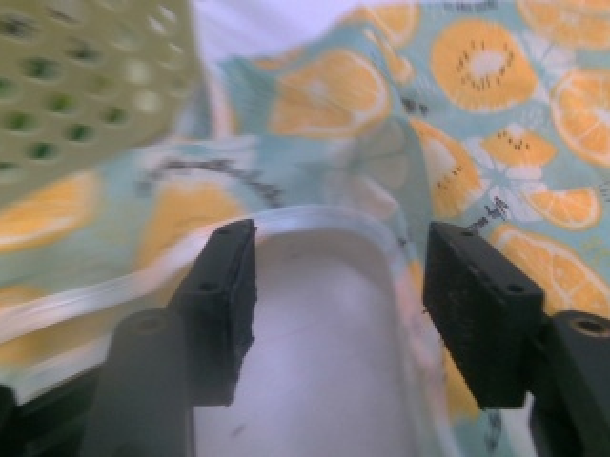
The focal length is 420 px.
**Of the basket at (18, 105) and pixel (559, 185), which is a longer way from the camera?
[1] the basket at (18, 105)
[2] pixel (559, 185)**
2

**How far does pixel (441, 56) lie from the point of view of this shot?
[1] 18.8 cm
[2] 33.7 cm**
1

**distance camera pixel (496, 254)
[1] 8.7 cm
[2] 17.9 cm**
1

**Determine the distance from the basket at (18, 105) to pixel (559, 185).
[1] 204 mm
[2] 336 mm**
1

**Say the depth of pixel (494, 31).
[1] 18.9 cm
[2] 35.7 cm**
1

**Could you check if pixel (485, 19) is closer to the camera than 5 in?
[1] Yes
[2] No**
2

